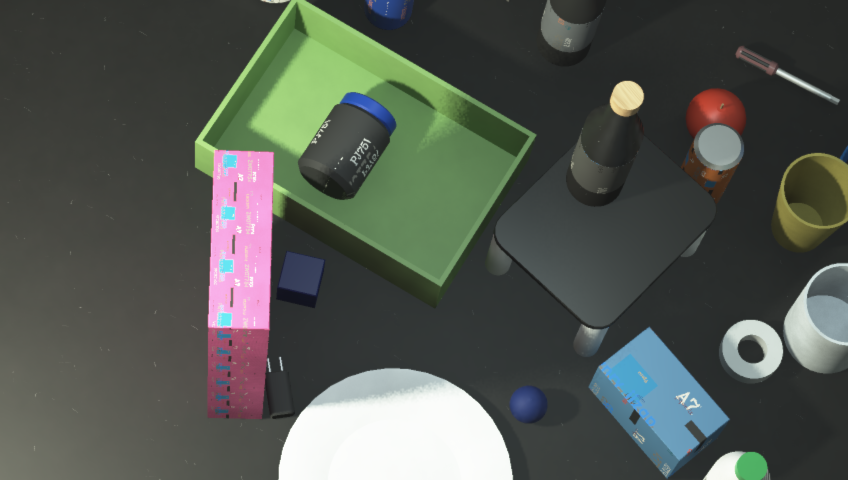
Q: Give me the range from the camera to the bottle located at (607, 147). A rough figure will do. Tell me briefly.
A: Close to 2.6 meters.
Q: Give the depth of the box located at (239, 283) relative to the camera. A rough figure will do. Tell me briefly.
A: Roughly 2.5 meters.
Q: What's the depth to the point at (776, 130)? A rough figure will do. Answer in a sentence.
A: It's 2.9 meters away.
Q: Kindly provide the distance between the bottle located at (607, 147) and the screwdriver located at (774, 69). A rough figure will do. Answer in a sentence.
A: It comes to 0.4 meters.
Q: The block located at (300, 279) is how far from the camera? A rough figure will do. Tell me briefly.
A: 2.8 meters, roughly.
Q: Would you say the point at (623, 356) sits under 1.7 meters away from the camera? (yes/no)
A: no
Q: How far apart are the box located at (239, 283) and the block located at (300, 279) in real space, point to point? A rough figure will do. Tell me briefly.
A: approx 0.3 meters
